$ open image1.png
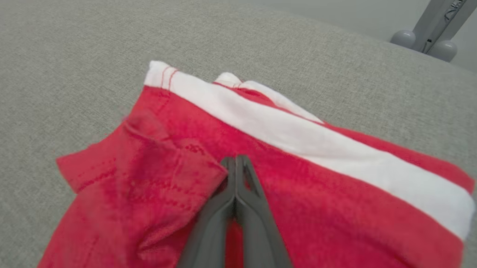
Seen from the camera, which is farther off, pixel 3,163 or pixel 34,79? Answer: Pixel 34,79
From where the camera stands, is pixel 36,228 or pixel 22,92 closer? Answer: Pixel 36,228
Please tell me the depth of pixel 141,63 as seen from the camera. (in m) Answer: 0.211 m
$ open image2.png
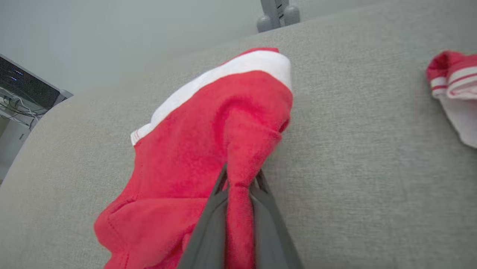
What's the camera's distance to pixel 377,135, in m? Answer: 0.137 m
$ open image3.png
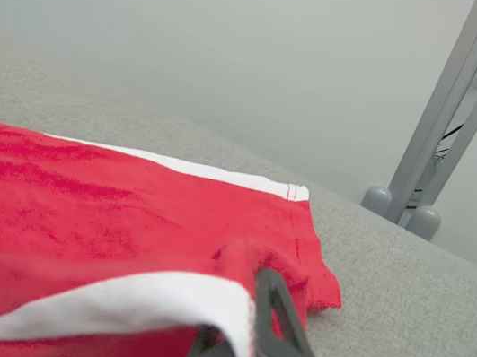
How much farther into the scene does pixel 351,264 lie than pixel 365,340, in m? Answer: 0.056 m
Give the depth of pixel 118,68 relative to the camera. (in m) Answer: 0.820 m
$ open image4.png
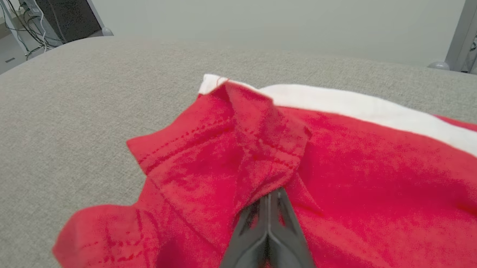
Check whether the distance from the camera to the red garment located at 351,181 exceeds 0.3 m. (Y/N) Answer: N
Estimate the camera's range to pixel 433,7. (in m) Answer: 0.395 m
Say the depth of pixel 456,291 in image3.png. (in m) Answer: 0.305 m
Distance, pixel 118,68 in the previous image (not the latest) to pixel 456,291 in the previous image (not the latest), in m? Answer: 0.693 m
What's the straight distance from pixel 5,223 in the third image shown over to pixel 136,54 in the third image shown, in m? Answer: 0.586 m
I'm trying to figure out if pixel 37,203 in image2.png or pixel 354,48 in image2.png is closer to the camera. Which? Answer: Pixel 354,48 in image2.png
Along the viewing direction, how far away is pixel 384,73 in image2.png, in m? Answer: 0.161 m
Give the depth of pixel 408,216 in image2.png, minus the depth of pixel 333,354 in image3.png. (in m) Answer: -0.122 m
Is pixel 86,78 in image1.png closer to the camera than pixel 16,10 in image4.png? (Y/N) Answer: Y
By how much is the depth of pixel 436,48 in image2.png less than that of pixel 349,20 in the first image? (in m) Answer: 0.274 m
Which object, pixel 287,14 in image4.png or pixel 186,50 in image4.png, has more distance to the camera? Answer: Pixel 287,14 in image4.png
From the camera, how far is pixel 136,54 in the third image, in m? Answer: 0.778 m
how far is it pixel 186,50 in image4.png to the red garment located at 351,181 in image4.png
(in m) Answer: 0.299 m
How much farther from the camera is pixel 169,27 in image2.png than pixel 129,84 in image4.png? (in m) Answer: 0.216 m
